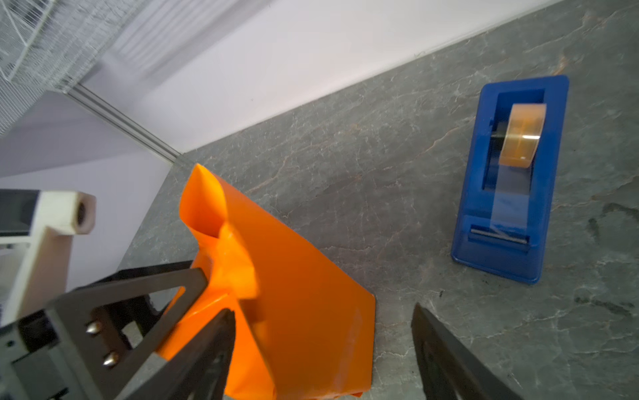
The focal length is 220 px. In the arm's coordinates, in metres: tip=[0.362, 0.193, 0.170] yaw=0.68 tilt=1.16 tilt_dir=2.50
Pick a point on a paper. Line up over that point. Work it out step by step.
Paper: pixel (304, 312)
Where the gripper would land: (406, 344)
Error right in the picture ≈ -0.026 m
Error up in the picture ≈ 0.008 m
Picture right, in the arm's axes = (cos(yaw), sin(yaw)) = (cos(0.68), sin(0.68)) = (0.778, 0.629)
Picture up, in the arm's axes = (-sin(yaw), cos(yaw)) = (-0.629, 0.778)
Move = error right × picture right + error up × picture up = -0.026 × (0.778, 0.629) + 0.008 × (-0.629, 0.778) = (-0.025, -0.010) m
Goal = tip + move = (0.362, 0.193) + (-0.025, -0.010) = (0.337, 0.183) m
Distance to move = √((-0.025)² + (-0.010)²) = 0.027 m
Lined up before the move (within 0.02 m)? 0.027 ≥ 0.02, so no
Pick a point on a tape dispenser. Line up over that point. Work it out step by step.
Tape dispenser: pixel (549, 173)
Where the gripper would land: (406, 344)
Error right in the picture ≈ 0.136 m
Error up in the picture ≈ 0.090 m
Picture right, in the arm's axes = (cos(yaw), sin(yaw)) = (cos(0.68), sin(0.68)) = (0.778, 0.629)
Picture up, in the arm's axes = (-sin(yaw), cos(yaw)) = (-0.629, 0.778)
Move = error right × picture right + error up × picture up = 0.136 × (0.778, 0.629) + 0.090 × (-0.629, 0.778) = (0.049, 0.156) m
Goal = tip + move = (0.362, 0.193) + (0.049, 0.156) = (0.411, 0.349) m
Distance to move = √(0.049² + 0.156²) = 0.164 m
Lined up before the move (within 0.02 m)? 0.164 ≥ 0.02, so no
